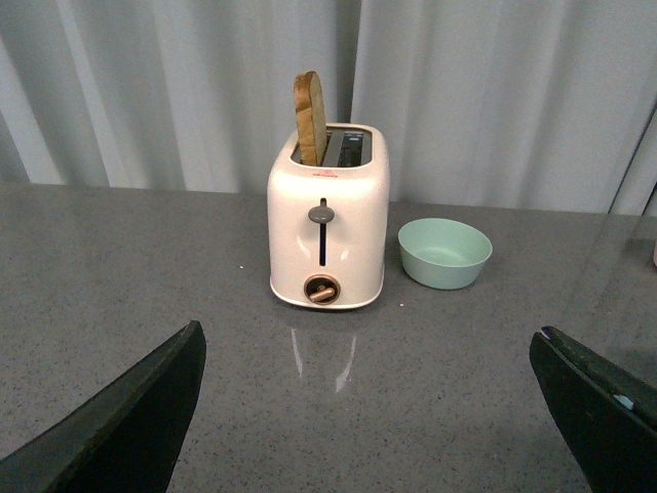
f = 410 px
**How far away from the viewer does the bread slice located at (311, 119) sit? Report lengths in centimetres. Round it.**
~43 cm

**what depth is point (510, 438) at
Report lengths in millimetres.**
~343 mm

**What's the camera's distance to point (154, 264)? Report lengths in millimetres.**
~554 mm

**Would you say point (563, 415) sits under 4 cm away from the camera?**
No

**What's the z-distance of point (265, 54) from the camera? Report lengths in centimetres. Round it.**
~62 cm

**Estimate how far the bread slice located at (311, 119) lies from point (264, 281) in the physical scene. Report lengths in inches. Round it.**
~8 in

